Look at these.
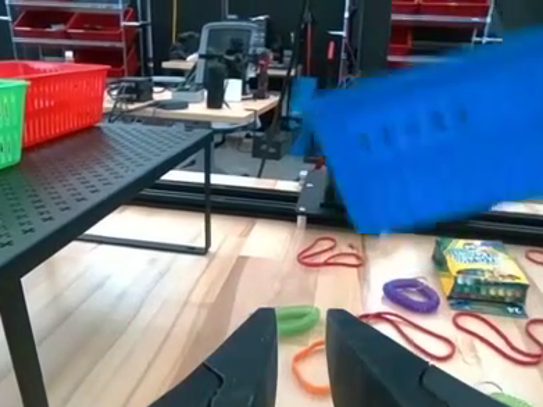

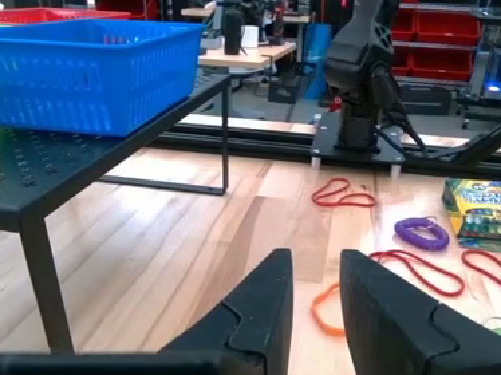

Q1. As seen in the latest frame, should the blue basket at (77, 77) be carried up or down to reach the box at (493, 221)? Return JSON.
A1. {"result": "down"}

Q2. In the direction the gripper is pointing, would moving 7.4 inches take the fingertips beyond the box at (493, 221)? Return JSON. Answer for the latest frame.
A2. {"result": false}

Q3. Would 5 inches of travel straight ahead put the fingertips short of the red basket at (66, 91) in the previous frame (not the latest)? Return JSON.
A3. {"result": true}

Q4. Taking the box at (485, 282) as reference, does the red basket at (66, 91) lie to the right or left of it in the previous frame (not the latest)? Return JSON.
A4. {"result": "left"}

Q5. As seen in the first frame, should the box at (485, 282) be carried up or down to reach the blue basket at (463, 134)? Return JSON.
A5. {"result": "up"}

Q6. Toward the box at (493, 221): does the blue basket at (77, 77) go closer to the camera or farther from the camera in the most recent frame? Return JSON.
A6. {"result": "farther"}

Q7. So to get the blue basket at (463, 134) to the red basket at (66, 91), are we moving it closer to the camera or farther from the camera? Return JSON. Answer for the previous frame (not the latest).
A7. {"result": "farther"}

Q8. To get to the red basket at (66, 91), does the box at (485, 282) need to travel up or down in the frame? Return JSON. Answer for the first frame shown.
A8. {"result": "up"}

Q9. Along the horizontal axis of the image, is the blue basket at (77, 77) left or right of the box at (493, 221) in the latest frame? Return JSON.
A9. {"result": "left"}

